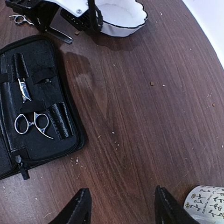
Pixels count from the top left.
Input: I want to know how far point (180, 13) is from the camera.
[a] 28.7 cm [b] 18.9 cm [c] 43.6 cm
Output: c
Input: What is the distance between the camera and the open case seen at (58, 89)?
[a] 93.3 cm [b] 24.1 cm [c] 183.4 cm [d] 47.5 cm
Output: b
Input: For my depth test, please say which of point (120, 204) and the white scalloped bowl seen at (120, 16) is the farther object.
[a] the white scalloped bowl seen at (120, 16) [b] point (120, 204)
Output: a
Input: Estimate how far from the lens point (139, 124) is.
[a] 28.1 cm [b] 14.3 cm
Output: a
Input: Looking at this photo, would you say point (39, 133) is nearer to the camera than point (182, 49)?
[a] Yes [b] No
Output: a
